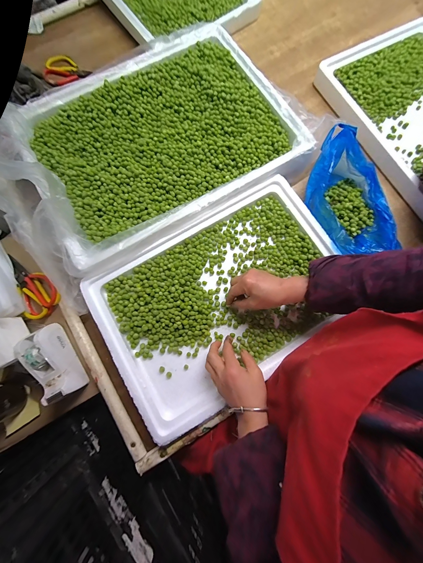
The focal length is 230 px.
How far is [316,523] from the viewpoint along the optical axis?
17.8 centimetres

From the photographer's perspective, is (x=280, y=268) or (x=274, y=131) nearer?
(x=280, y=268)

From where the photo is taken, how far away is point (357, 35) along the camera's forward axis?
2.263 feet

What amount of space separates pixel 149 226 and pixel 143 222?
0.017m

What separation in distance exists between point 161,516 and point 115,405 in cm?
26.1

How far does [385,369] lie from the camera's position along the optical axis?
0.653 feet

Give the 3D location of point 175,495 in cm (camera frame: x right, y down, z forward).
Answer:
(-8.6, 51.8, 54.8)

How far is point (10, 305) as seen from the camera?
1.413 feet

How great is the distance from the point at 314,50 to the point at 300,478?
1020 millimetres

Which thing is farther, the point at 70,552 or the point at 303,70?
the point at 303,70

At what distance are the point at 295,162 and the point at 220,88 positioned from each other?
0.271 meters

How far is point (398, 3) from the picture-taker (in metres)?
0.711

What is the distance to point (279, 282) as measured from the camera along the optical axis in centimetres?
40.5

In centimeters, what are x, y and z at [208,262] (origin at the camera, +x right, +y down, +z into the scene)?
(-0.7, -4.2, 50.3)

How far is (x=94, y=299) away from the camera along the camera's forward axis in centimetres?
46.7

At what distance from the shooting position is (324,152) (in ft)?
1.620

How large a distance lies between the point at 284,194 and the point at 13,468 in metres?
0.810

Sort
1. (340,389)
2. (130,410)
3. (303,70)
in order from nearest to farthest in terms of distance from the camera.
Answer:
(340,389)
(130,410)
(303,70)

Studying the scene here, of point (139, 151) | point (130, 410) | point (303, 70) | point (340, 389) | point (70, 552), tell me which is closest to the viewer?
point (340, 389)

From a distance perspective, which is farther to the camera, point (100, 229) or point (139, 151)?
point (139, 151)

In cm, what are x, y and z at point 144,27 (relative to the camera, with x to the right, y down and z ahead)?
(-18.7, -71.4, 63.6)

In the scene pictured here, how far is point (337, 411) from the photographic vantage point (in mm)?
198

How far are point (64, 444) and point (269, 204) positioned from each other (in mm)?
667
